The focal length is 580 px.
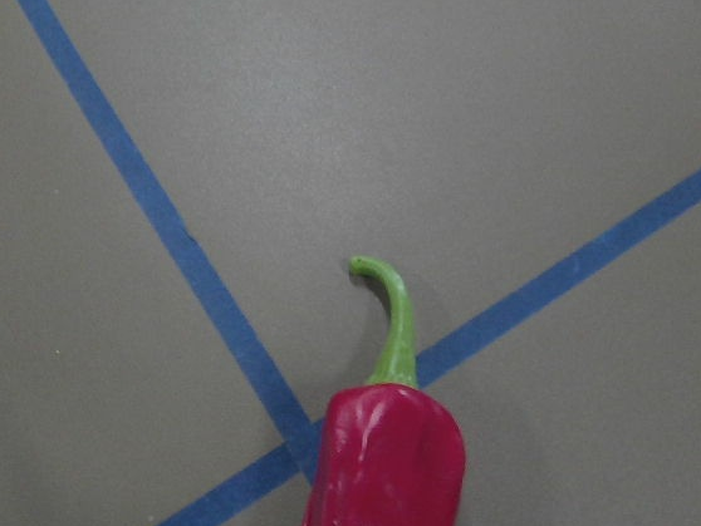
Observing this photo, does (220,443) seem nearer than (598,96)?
Yes

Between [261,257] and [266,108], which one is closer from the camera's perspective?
[261,257]

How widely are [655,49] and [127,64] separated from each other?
0.210 m

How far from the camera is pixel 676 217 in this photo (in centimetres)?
21.3

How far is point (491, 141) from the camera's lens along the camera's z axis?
220mm

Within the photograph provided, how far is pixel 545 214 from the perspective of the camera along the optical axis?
0.691 feet

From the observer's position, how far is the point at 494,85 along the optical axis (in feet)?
0.751

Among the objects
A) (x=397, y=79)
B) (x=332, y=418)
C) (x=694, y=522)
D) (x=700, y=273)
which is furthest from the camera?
(x=397, y=79)

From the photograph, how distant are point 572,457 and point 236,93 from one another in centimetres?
17.3

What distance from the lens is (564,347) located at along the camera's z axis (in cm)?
19.4

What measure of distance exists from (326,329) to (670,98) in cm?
16.3

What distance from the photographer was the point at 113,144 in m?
0.212

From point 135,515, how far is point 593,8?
10.05 inches

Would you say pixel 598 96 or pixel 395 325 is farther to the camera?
pixel 598 96

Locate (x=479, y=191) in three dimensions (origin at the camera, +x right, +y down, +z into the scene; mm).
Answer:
(47, -26, 213)

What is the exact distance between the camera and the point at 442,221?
20.8 centimetres

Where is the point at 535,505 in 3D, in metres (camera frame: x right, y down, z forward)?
(0.056, 0.074, 0.177)

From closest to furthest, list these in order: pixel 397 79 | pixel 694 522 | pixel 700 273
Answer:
pixel 694 522 < pixel 700 273 < pixel 397 79

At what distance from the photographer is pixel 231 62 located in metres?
0.227

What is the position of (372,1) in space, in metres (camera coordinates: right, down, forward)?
(0.009, -0.107, 0.241)

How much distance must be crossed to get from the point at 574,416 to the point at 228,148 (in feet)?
0.493

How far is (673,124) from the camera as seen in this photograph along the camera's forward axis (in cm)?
22.6

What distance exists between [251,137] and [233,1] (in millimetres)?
64
